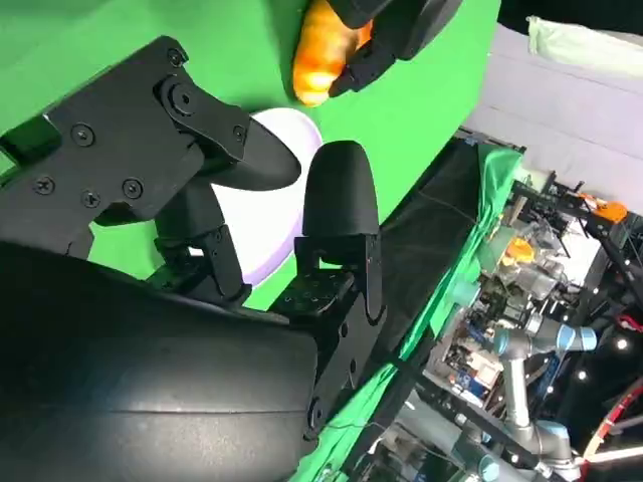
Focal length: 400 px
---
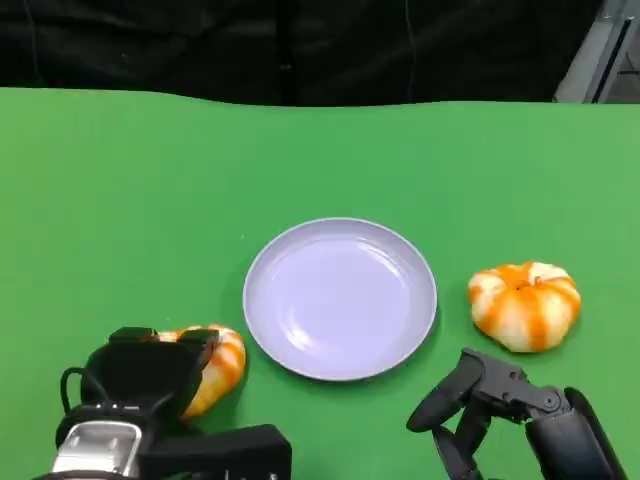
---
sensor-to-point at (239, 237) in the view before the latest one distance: 368 millimeters
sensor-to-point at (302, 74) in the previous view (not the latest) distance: 315 millimeters
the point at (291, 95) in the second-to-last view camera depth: 342 millimeters
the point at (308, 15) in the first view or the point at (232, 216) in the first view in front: the point at (308, 15) in the first view
